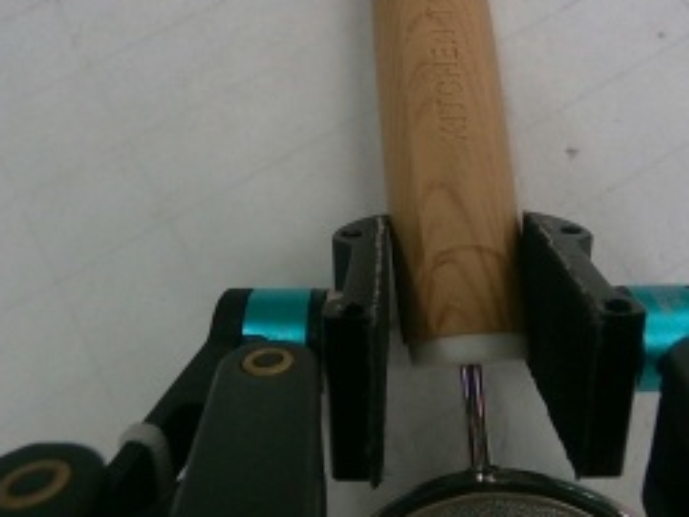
farther target (the wooden handle at (445, 121), pixel (36, 129)) - Pixel (36, 129)
pixel (556, 238) / the wooden handle at (445, 121) distance - 0.025 m
pixel (330, 191) depth - 0.119 m
pixel (66, 420) vs pixel (556, 238) nearer - Pixel (556, 238)
pixel (352, 205)-pixel (488, 346) closer to camera - Pixel (488, 346)
d(pixel (36, 129), pixel (66, 420)) - 0.059 m
line length pixel (126, 265) to pixel (352, 205) - 0.045 m
